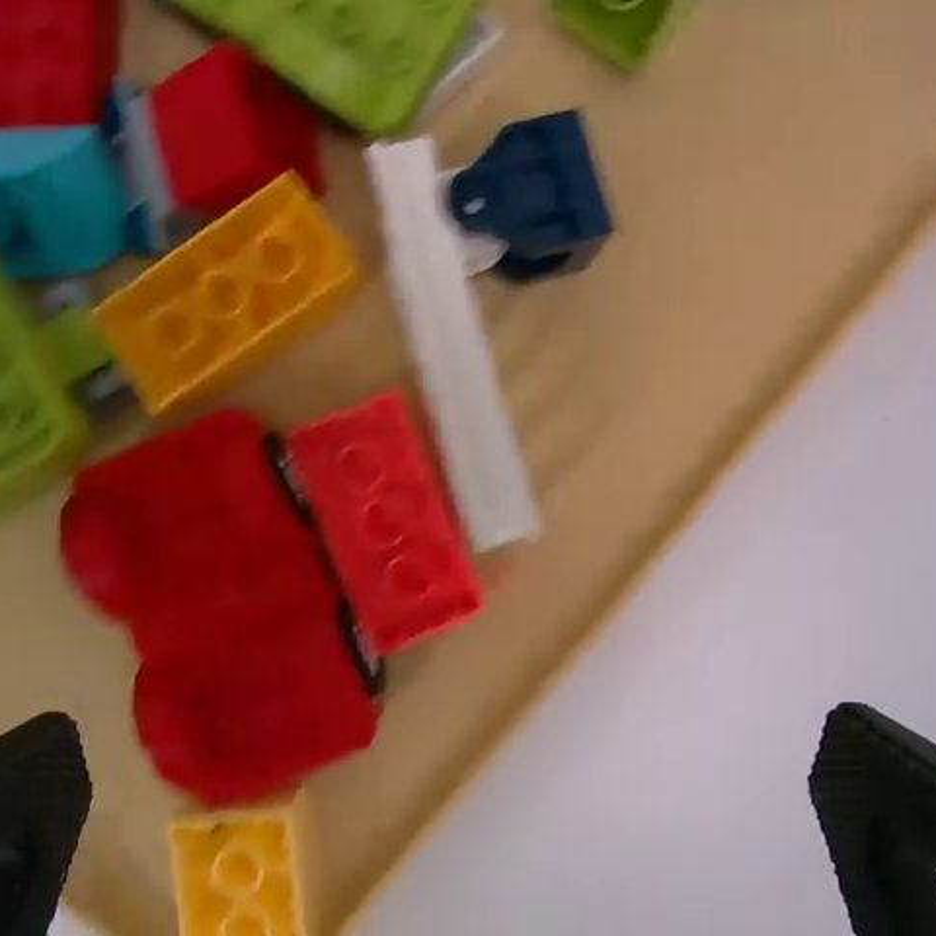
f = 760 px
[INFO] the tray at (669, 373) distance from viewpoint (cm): 21.1
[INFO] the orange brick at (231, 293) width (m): 0.034
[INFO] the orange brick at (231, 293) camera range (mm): 194
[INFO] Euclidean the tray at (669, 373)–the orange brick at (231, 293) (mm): 120
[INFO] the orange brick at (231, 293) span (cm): 6.5
